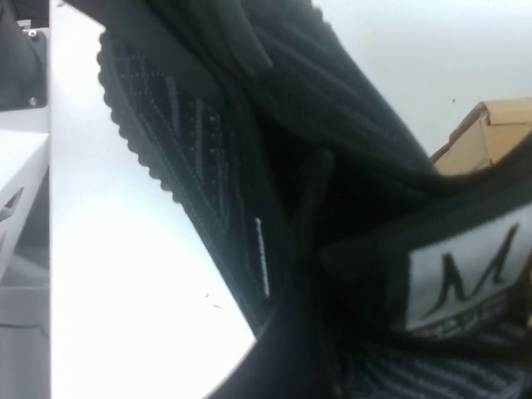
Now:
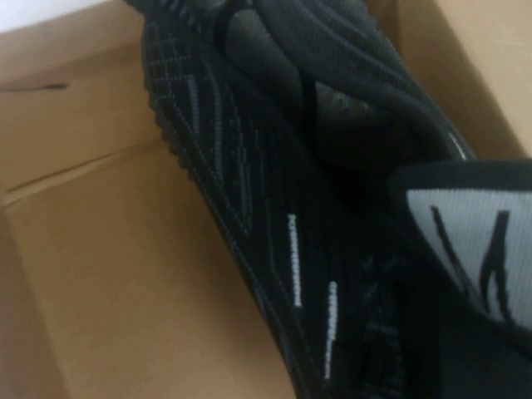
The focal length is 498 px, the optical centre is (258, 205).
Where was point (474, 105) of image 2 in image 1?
out of view
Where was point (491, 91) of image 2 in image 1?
out of view
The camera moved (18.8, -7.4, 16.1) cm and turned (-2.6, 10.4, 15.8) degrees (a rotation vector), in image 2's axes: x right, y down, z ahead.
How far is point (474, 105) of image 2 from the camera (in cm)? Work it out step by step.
Same point in image 1: out of view, so can't triangulate
Estimated depth ≈ 21.2 cm
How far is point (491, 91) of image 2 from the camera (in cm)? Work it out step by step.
Same point in image 1: out of view, so can't triangulate
Estimated depth ≈ 20.4 cm
